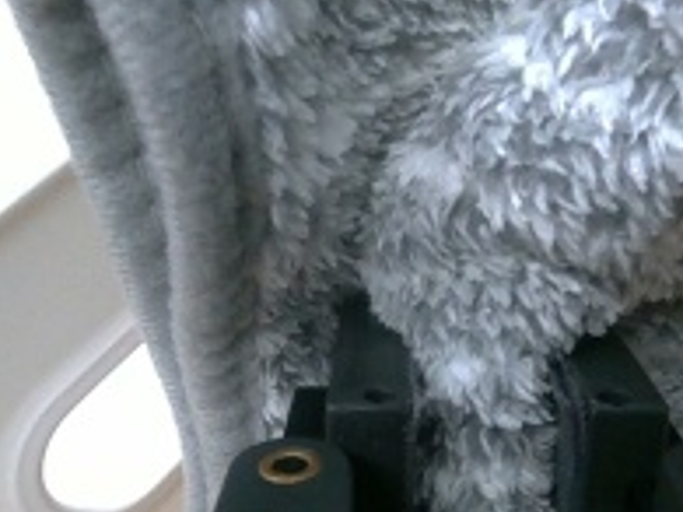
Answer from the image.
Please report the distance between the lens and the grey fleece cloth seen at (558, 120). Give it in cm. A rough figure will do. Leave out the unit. 8
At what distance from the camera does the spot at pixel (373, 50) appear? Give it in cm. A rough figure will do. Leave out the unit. 9
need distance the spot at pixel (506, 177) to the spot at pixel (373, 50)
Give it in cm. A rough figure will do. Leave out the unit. 2
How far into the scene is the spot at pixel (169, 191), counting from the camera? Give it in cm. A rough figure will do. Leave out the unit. 9
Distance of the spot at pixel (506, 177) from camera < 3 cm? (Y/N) N
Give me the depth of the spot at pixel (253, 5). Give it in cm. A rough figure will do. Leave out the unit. 8
